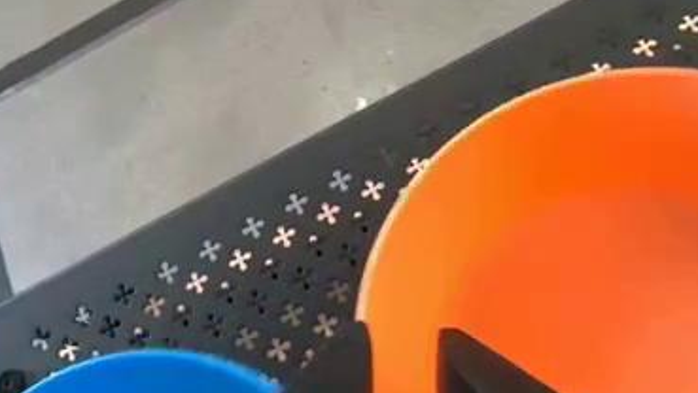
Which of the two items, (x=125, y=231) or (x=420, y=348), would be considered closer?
(x=420, y=348)

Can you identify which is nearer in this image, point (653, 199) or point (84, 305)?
point (653, 199)

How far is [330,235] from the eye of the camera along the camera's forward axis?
0.634 feet

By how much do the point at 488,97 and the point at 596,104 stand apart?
0.066m

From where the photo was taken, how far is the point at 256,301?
0.191 meters

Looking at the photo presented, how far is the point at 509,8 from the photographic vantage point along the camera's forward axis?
133.5 centimetres

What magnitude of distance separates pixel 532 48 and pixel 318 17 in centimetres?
128.8

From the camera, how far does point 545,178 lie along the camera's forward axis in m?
0.143

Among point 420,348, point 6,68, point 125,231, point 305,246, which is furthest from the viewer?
point 6,68

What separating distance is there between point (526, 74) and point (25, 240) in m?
1.431

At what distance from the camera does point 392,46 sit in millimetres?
1362

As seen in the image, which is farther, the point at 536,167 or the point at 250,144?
the point at 250,144

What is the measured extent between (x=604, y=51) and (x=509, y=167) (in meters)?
0.081

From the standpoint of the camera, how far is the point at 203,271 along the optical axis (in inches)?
7.76

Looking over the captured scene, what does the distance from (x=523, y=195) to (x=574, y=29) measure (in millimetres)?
83

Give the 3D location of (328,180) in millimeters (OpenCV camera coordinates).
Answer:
(-7, -5, 199)

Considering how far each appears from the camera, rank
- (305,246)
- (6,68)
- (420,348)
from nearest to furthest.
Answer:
(420,348)
(305,246)
(6,68)

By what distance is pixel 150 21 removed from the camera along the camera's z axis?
5.047ft

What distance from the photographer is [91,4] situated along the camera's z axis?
161.3 centimetres

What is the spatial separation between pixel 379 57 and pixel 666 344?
126.3 centimetres

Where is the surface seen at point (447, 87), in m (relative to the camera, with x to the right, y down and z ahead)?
(0.032, -0.035, 0.201)

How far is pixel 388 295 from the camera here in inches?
5.16

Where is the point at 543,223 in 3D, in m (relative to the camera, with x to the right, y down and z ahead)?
(0.047, 0.007, 0.147)
